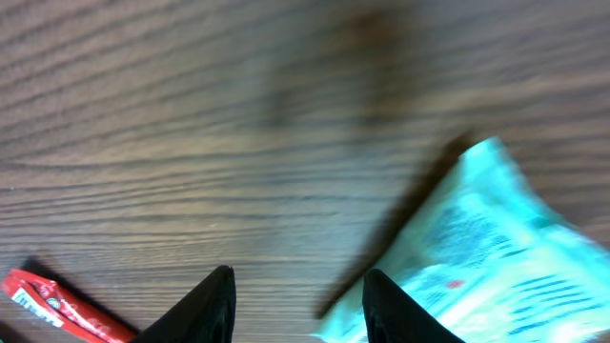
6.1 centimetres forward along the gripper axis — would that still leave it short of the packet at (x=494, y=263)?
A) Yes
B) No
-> B) No
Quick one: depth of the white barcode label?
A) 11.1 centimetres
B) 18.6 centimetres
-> B) 18.6 centimetres
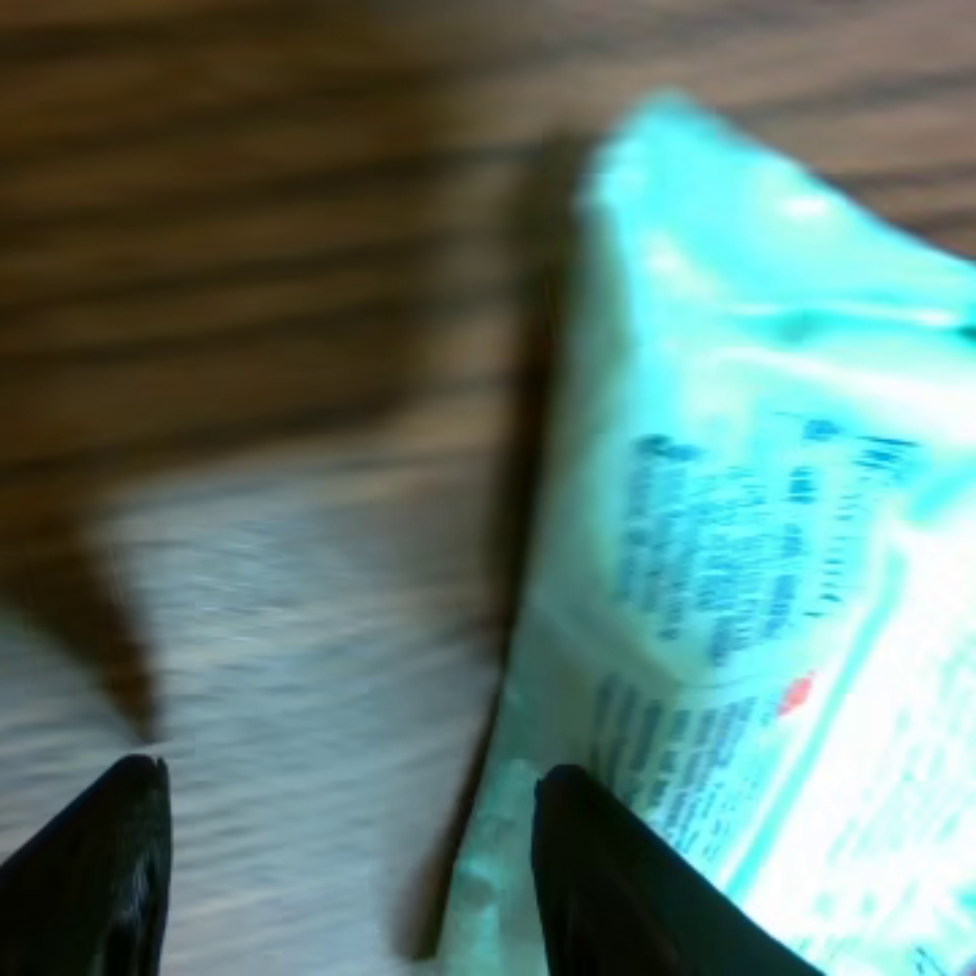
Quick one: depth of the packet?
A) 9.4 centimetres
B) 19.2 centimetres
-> A) 9.4 centimetres
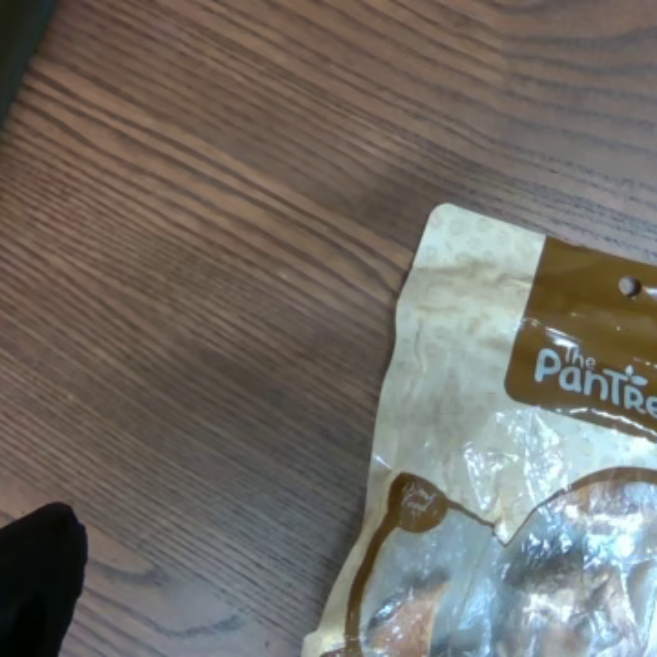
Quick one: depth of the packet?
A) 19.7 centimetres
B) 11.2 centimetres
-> A) 19.7 centimetres
